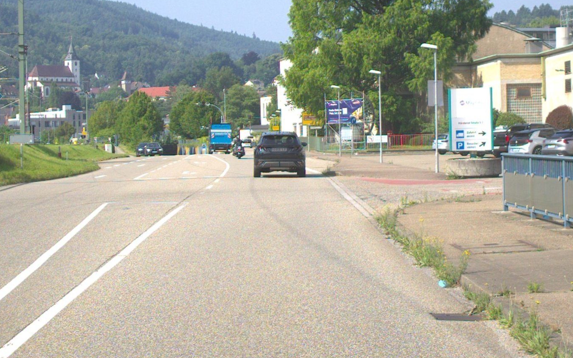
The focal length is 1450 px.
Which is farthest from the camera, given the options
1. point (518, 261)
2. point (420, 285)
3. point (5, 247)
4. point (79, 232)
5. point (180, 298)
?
point (79, 232)

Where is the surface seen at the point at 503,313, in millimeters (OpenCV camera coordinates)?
(1826, 1126, 12236)

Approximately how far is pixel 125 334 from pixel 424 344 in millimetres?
2360

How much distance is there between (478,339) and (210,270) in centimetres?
614

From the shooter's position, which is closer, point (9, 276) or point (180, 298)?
point (180, 298)

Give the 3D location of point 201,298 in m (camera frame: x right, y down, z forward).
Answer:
(-0.83, 1.16, 14.13)

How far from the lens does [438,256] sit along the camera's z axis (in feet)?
56.2

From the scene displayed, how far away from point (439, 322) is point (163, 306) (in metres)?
2.62

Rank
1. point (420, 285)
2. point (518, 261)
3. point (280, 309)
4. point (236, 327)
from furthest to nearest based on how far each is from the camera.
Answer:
point (518, 261) → point (420, 285) → point (280, 309) → point (236, 327)

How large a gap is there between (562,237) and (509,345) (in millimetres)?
9132

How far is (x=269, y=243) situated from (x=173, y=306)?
7.98 m

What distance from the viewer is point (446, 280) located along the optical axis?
15.4 metres

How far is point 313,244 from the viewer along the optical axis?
2103cm

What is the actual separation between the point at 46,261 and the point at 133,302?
444 cm

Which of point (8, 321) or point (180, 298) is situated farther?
point (180, 298)

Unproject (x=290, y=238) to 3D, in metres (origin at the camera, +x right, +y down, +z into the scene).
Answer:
(0.06, 0.91, 22.32)

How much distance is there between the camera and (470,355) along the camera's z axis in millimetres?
10484

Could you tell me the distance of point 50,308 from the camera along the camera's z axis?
42.8 ft

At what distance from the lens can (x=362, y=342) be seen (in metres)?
11.2

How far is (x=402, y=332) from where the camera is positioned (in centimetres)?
1170

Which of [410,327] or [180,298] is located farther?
[180,298]

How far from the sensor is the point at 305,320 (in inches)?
488

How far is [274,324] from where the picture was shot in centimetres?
1208
